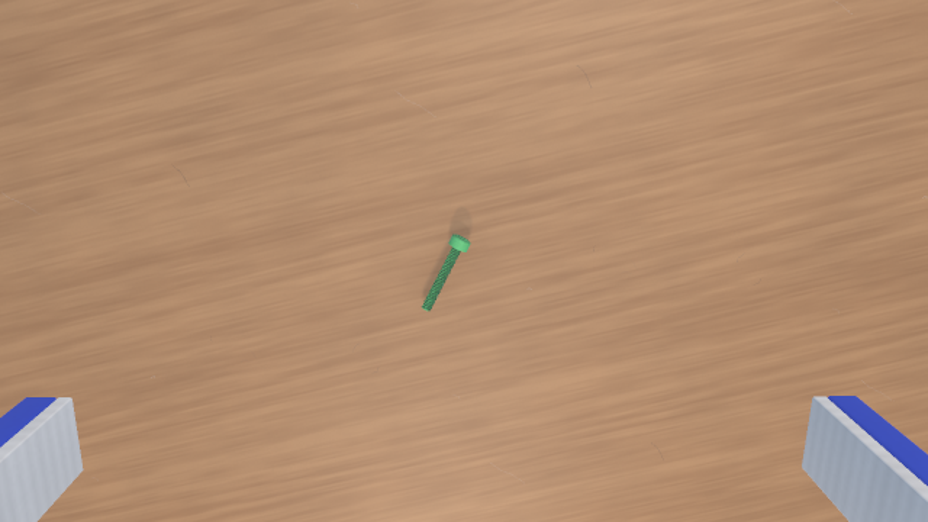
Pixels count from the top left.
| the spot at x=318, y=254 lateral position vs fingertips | 7.3cm left |
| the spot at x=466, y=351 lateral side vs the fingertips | Right |
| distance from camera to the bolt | 39.4cm |
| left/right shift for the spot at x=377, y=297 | 4.1cm left |
